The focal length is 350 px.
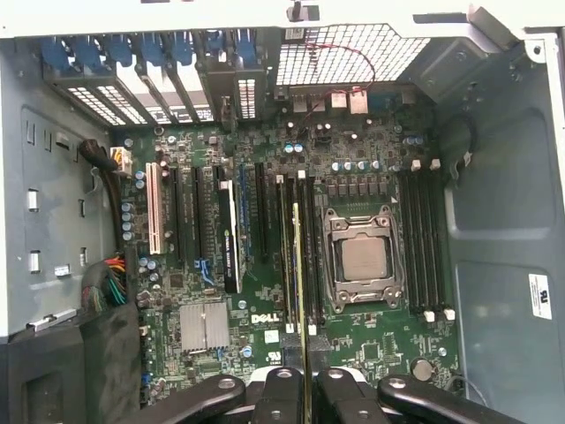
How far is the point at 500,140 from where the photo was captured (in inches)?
10.82

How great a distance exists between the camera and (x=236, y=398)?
0.332ft

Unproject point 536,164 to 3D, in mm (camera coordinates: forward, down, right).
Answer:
(240, -36, 177)

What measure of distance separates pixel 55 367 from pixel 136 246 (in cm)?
14.4

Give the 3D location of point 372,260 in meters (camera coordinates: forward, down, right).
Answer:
(0.342, 0.042, 0.090)

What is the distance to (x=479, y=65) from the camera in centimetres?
24.6

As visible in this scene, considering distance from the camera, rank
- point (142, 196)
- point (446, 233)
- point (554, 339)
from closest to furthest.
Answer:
1. point (554, 339)
2. point (142, 196)
3. point (446, 233)

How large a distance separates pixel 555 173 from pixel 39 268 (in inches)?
13.02

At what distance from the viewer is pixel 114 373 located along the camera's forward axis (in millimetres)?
253

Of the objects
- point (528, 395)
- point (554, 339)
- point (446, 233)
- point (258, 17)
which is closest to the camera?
point (258, 17)

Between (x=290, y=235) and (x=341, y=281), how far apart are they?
0.220 feet

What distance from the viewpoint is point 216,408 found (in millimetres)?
97

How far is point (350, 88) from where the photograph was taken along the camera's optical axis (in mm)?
326

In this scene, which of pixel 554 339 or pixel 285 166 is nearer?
pixel 554 339

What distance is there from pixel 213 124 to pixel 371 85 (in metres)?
0.16

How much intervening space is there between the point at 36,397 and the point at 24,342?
3.5 cm

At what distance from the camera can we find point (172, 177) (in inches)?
13.12

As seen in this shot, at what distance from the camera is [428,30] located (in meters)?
0.22

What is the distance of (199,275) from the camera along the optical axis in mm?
337

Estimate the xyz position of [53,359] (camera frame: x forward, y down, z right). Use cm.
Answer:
(20.0, 8.3, -13.2)

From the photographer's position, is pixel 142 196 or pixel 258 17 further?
pixel 142 196

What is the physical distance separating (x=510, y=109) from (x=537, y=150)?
1.63 inches
